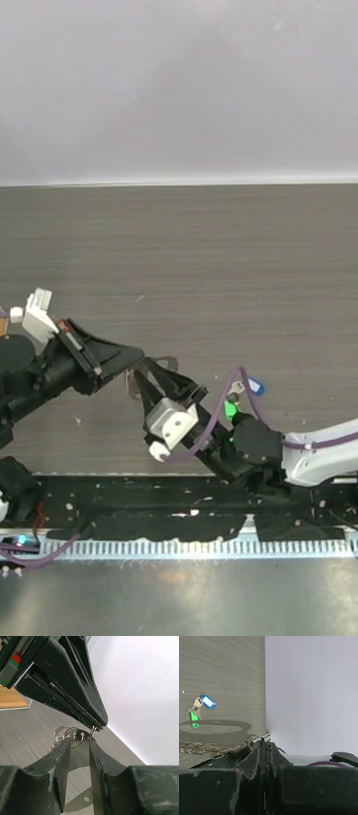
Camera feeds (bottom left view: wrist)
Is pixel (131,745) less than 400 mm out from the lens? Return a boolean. false
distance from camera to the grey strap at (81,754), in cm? roughly 16.7 cm
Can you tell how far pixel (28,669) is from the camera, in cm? roughly 10.2 cm
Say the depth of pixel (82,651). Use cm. roughly 13.9 cm
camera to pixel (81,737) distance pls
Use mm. roughly 161 mm
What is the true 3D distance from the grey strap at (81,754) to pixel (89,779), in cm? roughly 30.3 cm
